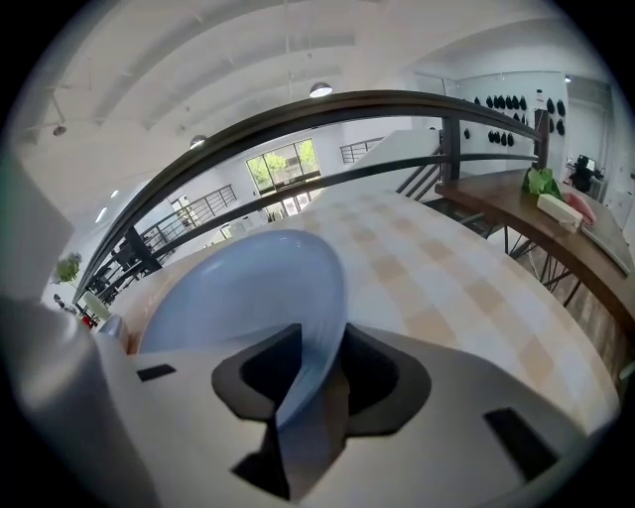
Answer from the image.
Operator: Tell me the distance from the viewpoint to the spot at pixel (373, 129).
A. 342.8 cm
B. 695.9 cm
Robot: A
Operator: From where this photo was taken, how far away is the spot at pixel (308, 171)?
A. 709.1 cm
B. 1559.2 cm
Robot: A
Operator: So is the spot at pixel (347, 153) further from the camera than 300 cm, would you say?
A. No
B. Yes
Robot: B
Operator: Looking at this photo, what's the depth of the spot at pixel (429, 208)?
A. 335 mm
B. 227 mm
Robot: B
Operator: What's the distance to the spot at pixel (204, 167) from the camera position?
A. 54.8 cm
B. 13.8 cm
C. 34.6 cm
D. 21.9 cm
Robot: C
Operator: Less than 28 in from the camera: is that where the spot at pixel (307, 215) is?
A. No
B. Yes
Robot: B
